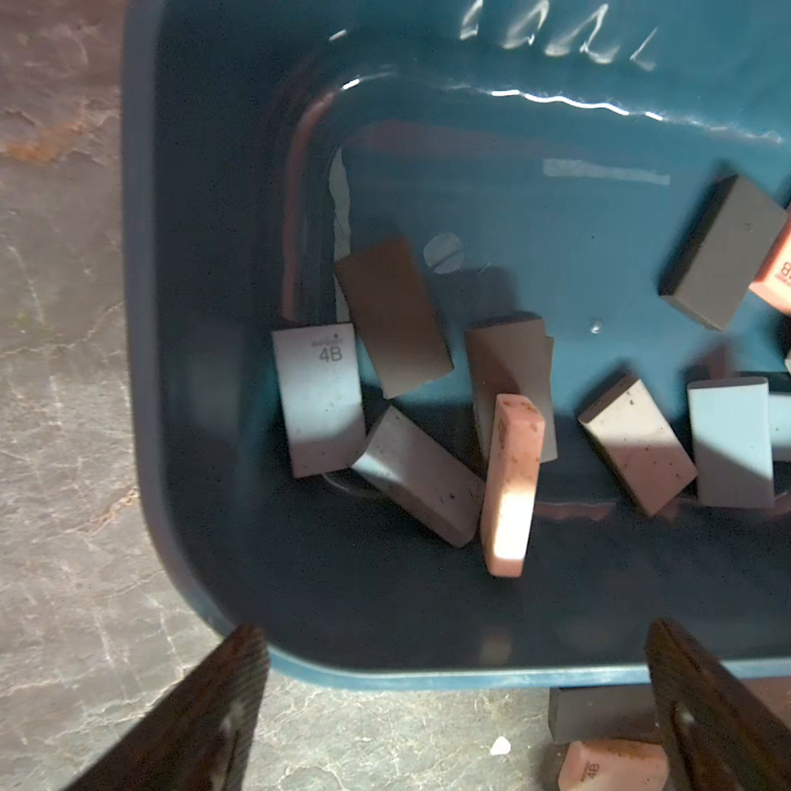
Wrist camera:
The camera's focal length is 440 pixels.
If a divider is placed between the pink eraser at 607,764 and the pale grey rectangular rubber eraser at 317,364, on which side of it in the image does the pale grey rectangular rubber eraser at 317,364 end up, left or right? left
Name the side of the pink eraser at 607,764 where the pale grey rectangular rubber eraser at 317,364 isn't, left or right. right
Suppose you tipped the photo onto its side so its top edge faced right. Which of the pale grey rectangular rubber eraser at 317,364 or the pink eraser at 607,764 would sit nearer the left edge? the pink eraser
